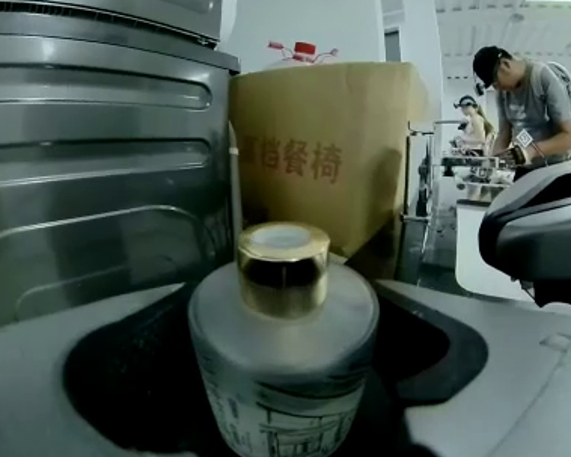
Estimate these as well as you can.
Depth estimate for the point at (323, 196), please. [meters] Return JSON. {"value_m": 0.523}
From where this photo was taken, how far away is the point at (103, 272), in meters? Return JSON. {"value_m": 0.267}
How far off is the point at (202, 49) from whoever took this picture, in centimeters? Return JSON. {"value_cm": 27.4}
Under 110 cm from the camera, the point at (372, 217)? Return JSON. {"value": true}
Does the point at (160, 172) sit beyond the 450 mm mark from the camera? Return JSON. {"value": false}
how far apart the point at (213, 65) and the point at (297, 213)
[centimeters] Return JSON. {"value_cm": 39.2}
